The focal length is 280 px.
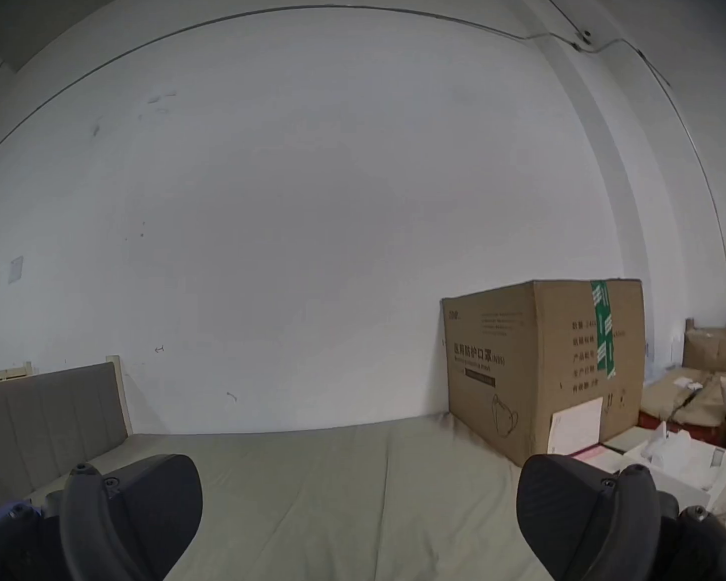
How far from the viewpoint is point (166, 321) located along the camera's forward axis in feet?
3.43

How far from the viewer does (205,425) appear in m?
1.01

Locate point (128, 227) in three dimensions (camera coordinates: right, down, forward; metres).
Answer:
(-1.147, -0.353, 1.071)

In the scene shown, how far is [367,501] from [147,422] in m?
1.11

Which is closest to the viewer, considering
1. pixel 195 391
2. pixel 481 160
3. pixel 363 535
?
pixel 363 535

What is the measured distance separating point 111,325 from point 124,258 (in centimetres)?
32.7

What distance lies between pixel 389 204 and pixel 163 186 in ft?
3.59

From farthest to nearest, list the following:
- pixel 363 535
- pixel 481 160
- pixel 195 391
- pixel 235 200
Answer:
pixel 481 160 → pixel 235 200 → pixel 195 391 → pixel 363 535

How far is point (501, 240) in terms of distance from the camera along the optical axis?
1.25 meters

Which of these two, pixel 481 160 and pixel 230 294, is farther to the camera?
pixel 481 160

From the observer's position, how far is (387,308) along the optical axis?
46.04 inches

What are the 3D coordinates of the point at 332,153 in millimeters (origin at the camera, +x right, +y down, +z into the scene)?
(-138, -641, 1228)

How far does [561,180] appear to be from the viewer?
133.9cm

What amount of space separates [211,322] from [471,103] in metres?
1.75

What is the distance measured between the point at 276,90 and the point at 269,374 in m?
1.43

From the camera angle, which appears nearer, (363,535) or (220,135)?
(363,535)

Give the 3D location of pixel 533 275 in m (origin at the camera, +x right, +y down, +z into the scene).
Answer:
(0.837, -0.095, 1.244)

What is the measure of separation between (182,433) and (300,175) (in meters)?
1.27

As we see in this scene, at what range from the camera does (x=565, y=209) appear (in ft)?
4.32

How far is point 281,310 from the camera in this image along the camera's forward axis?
1117 mm

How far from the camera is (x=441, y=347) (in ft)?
3.86

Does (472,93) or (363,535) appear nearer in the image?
(363,535)

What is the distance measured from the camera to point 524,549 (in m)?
0.29
